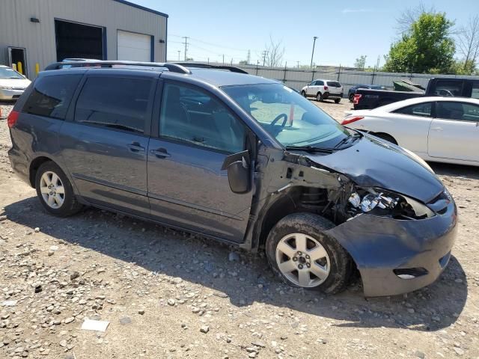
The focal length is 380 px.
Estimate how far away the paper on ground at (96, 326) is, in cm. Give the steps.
Endpoints: (81, 324), (107, 327)
Physical size ≈ 18.8 cm
Size in pixels = √((107 − 81)² + (327 − 324)²) = 26 px
Distance = focal length × physical size / size in pixels = 380 × 18.8 / 26 = 274.8 cm
